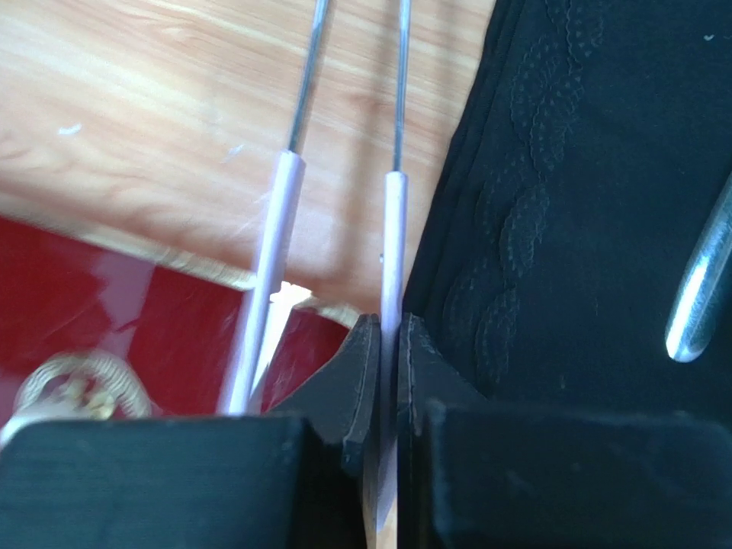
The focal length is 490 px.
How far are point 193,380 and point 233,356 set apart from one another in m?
0.02

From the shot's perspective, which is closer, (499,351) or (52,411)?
(499,351)

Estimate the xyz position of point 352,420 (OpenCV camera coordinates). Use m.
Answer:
(-0.002, 0.022, 0.074)

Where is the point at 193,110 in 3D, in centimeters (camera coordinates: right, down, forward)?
(-6.3, -6.0, 18.2)

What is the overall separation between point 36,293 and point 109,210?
46mm

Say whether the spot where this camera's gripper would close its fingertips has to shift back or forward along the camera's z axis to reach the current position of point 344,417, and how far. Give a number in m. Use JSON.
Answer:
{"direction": "back", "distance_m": 0.073}

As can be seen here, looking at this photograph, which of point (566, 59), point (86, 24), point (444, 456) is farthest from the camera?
point (86, 24)

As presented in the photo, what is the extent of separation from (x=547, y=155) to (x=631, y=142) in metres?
0.03

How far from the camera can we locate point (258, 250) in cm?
18.7

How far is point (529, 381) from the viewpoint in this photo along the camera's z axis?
0.17 meters

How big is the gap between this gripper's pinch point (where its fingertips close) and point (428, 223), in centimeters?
4.5

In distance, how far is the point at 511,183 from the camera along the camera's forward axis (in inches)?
6.41

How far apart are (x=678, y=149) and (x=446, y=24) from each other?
3.46 inches

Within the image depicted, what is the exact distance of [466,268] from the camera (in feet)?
0.56

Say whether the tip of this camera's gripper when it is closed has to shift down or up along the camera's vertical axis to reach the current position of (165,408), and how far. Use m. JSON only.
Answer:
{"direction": "down", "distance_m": 0.037}

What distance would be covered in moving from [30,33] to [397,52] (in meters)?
0.14

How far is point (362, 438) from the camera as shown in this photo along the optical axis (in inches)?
2.65

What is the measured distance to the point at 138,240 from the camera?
0.630ft

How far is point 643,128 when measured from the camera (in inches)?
6.15

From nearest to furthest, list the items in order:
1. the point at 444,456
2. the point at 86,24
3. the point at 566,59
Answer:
the point at 444,456
the point at 566,59
the point at 86,24

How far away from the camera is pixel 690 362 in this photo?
6.49 inches

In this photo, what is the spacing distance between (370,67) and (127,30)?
0.297 ft

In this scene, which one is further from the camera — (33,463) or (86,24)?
(86,24)

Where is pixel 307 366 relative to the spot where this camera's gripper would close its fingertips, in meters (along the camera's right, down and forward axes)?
(-0.028, 0.018, 0.039)

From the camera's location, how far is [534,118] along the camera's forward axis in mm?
160

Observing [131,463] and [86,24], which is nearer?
[131,463]

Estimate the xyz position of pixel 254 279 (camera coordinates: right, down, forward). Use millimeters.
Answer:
(-41, 2, 186)
